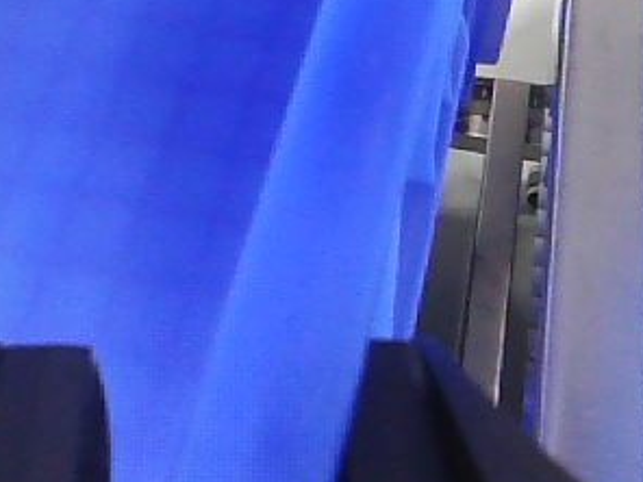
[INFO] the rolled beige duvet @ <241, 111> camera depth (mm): Not in frame.
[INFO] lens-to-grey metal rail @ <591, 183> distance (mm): 425
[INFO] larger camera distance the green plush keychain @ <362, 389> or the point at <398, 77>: No green plush keychain in view.
